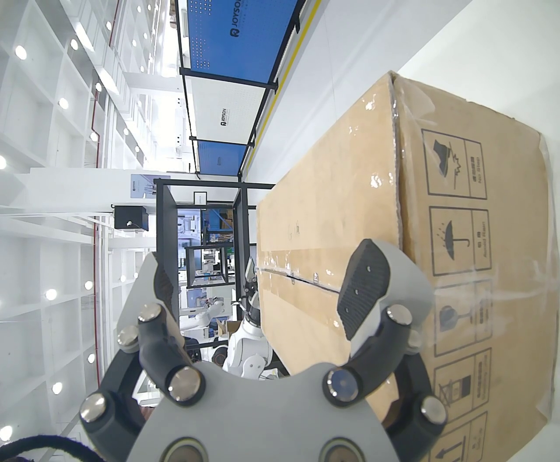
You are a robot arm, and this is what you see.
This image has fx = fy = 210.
> Which of the point at x=496, y=216 or the point at x=306, y=298 is the shorter distance from the camera?
It's the point at x=496, y=216.
> How far does the point at x=150, y=145 sit from the point at x=496, y=216, in m? Roughly is fine.
Straight line: 6.24 metres.
> Compare the depth of the point at x=456, y=418 and the point at x=124, y=357. Which is farther?
It would be the point at x=456, y=418.
> distance camera the point at x=150, y=145
I need it in m. Roughly is fine.
The depth is 5.09 metres.
> From this vantage point, how far off is the point at x=99, y=139, in m? Roughly is fine.
Roughly 4.18 metres.
> Compute the depth of the point at x=439, y=225 in camera coordinates. I need it in m. Roughly is fine.
Somewhere near 0.10 metres.
